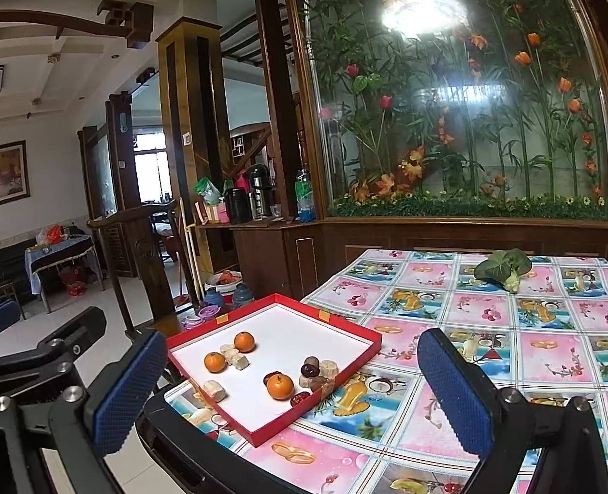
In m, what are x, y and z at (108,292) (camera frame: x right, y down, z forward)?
(-2.372, 0.561, 3.031)

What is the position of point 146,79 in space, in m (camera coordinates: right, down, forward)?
(-1.736, -1.887, 2.597)

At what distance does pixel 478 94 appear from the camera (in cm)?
117.4

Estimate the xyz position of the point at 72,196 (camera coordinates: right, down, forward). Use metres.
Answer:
(-3.759, -0.821, 3.717)

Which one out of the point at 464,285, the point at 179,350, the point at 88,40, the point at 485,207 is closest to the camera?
the point at 179,350

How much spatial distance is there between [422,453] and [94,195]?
5150 mm

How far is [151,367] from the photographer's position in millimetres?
89

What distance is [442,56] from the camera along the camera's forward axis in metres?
1.20

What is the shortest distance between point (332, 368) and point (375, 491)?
0.20 meters

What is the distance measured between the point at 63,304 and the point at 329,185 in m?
3.39

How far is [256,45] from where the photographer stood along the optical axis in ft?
11.37

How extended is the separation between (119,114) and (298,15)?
281.5 cm

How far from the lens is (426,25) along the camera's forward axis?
3.856ft

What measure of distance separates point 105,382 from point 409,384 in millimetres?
383

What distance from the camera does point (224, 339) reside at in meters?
0.50

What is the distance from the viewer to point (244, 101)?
4891 millimetres

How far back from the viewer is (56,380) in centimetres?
7.8

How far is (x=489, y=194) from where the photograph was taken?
4.283 ft

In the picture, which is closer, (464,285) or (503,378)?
(503,378)

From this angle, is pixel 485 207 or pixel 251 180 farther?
pixel 251 180

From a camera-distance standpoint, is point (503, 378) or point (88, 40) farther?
point (88, 40)

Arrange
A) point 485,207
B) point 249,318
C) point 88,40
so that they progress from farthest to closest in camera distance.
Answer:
point 88,40
point 485,207
point 249,318

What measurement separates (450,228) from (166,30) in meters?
2.73
